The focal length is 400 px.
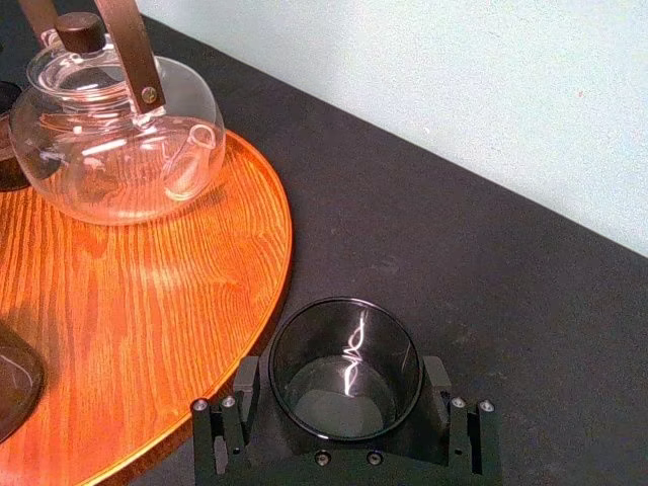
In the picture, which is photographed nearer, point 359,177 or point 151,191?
point 151,191

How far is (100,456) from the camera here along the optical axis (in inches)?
7.64

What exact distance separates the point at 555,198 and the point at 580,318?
10.0cm

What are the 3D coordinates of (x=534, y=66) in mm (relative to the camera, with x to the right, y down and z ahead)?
(137, -121, 260)

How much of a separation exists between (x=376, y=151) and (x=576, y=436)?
0.26 m

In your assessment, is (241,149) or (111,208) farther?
(241,149)

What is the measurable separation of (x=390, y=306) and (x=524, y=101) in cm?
17.3

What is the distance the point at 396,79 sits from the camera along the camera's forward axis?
34.6cm

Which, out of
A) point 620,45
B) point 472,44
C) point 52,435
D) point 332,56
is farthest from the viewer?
point 332,56

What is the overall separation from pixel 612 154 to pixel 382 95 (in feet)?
0.63

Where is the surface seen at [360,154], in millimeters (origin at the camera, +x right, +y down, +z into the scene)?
(32, -86, 363)

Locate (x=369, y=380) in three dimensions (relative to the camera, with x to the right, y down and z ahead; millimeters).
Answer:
(22, 68, 205)

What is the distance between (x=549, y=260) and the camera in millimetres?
281

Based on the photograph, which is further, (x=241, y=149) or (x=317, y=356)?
(x=241, y=149)

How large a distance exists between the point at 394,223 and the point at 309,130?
0.472 feet

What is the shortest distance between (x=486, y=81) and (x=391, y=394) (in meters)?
0.23

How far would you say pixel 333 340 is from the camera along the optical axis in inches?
8.17

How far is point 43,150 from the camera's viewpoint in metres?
0.26

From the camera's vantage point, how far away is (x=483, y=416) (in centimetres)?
14.6

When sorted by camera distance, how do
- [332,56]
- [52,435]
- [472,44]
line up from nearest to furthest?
[52,435] < [472,44] < [332,56]

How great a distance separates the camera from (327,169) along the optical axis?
13.69 inches

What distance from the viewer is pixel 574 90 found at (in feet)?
0.83

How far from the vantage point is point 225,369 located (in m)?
0.22
